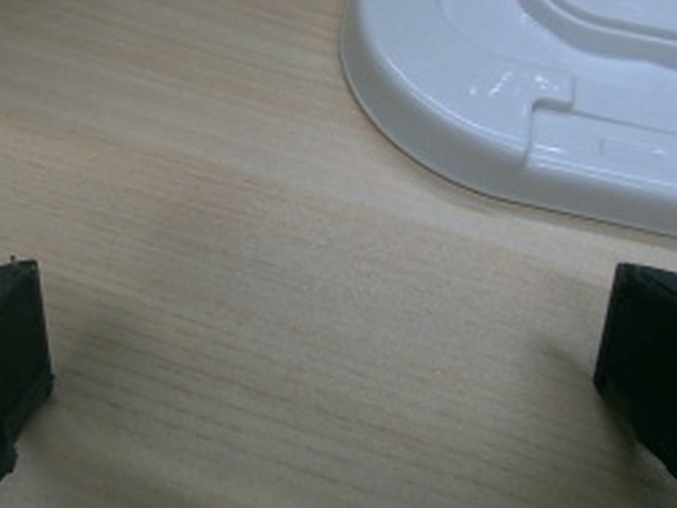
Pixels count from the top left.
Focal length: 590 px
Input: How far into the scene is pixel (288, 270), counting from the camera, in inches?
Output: Estimated at 4.2 inches.
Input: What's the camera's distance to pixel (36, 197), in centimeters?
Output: Its depth is about 10.7 centimeters.
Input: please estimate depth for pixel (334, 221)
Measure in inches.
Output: 4.4 inches or so.
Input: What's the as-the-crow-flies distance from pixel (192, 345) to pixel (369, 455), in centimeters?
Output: Straight line: 3.4 centimeters.
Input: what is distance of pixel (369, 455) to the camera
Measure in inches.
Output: Maybe 3.7 inches.
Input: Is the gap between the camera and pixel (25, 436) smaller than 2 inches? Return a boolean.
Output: false
